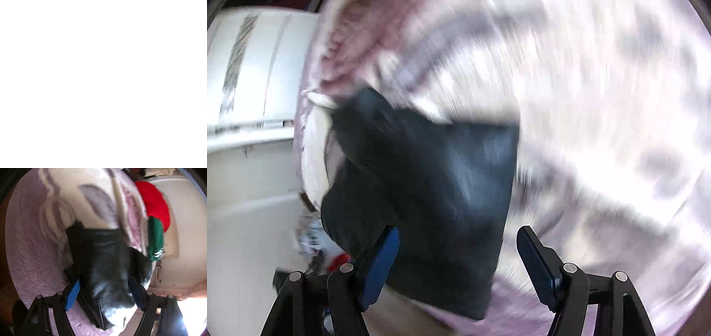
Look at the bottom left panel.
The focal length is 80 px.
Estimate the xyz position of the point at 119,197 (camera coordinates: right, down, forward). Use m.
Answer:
(0.059, -0.249, 0.277)

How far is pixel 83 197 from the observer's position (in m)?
0.17

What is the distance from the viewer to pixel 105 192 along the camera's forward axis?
9.11 inches

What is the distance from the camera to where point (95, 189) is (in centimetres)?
19.9

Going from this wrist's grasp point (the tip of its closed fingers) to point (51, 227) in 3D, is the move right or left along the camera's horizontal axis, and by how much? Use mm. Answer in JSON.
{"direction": "left", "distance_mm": 109}

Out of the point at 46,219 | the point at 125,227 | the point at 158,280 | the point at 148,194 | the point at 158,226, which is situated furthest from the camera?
the point at 158,280

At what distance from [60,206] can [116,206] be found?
224 mm

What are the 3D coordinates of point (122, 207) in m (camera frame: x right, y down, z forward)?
(0.072, -0.197, 0.285)

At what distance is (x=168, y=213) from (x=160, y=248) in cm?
97.4

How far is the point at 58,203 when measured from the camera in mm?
125

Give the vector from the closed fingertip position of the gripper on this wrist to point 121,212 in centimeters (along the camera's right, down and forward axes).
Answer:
(6.6, -20.9, 16.0)

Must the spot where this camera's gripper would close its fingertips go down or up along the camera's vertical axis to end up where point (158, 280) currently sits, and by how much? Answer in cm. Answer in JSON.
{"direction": "down", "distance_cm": 57.1}

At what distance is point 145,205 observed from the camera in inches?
31.46

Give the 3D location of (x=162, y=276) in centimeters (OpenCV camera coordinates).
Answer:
(129.9, 51.0, 143.4)

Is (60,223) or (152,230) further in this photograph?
(152,230)

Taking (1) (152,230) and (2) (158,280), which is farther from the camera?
(2) (158,280)

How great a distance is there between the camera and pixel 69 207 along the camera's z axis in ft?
0.48

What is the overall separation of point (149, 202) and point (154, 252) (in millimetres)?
770

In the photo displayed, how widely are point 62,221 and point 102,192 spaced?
0.19 meters

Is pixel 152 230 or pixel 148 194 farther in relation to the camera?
pixel 148 194

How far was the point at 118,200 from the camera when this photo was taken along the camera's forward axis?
282mm

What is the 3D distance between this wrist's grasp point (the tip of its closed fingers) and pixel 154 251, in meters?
0.50

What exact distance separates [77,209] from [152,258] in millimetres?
554

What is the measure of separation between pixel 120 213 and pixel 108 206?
6.6cm

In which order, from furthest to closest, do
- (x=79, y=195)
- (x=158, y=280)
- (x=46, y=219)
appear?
(x=158, y=280) > (x=79, y=195) > (x=46, y=219)

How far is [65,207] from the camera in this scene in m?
0.14

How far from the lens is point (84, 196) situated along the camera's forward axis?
0.17 metres
